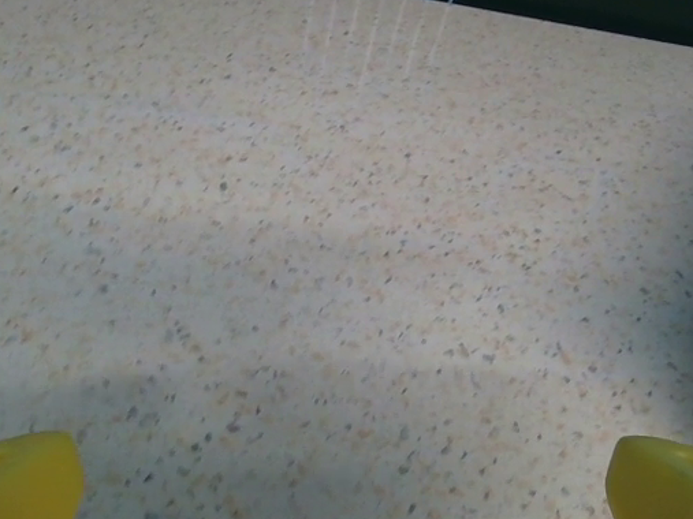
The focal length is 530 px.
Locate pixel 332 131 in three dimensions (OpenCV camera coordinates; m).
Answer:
(-0.007, -0.065, 0.273)

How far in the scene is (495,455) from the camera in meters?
0.17

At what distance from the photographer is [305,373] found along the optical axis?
0.18 m

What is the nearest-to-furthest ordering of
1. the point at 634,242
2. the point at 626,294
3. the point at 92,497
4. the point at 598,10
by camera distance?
the point at 92,497, the point at 626,294, the point at 634,242, the point at 598,10

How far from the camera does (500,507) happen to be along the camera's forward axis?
0.16 metres

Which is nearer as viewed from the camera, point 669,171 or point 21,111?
point 21,111

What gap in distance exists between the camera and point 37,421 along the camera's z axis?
0.494 feet

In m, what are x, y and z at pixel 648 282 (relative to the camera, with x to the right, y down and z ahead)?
(0.136, 0.010, 0.240)

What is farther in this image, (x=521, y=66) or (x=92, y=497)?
(x=521, y=66)

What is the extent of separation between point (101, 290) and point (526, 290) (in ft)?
0.54

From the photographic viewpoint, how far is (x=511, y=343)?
0.20 metres

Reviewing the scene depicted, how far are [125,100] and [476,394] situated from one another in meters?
0.21

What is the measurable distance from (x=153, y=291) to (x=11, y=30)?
0.20 metres

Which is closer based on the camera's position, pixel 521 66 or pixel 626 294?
pixel 626 294

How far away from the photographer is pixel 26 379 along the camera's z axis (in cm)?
15.8

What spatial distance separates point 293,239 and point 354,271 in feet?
0.09

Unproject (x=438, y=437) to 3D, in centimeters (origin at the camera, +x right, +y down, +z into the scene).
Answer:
(2.9, 5.7, 17.0)

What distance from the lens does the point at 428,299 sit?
0.686ft

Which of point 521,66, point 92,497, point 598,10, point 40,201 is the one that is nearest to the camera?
point 92,497

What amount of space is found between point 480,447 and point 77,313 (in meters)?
0.14

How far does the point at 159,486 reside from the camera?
0.14m

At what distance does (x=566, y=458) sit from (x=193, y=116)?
0.22 m

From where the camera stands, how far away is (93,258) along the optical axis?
19.3 cm
